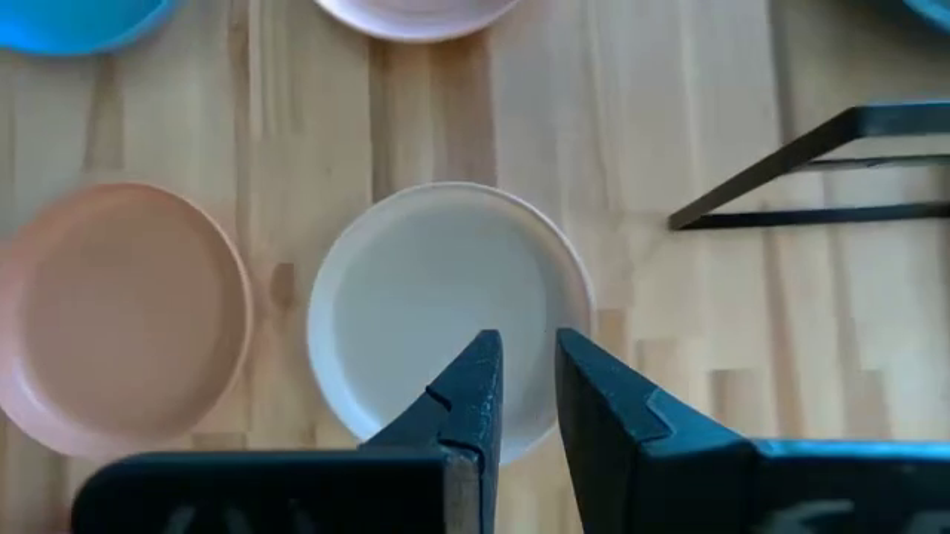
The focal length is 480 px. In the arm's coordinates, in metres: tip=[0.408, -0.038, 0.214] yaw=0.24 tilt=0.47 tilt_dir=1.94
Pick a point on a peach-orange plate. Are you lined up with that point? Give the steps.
Peach-orange plate: pixel (126, 319)
Where the gripper would land: (519, 331)
Error right in the picture ≈ -0.279 m
Error up in the picture ≈ 0.005 m
Picture right, in the arm's axes = (cos(yaw), sin(yaw)) = (cos(0.24), sin(0.24)) = (0.971, 0.238)
Picture up, in the arm's axes = (-sin(yaw), cos(yaw)) = (-0.238, 0.971)
Move = error right · picture right + error up · picture up = -0.279 · (0.971, 0.238) + 0.005 · (-0.238, 0.971) = (-0.272, -0.062) m
Target = tip + move = (0.408, -0.038) + (-0.272, -0.062) = (0.136, -0.100) m
Distance to move = √((-0.272)² + (-0.062)²) = 0.279 m
Lined up (within 0.02 m)? 0.279 ≥ 0.02, so no
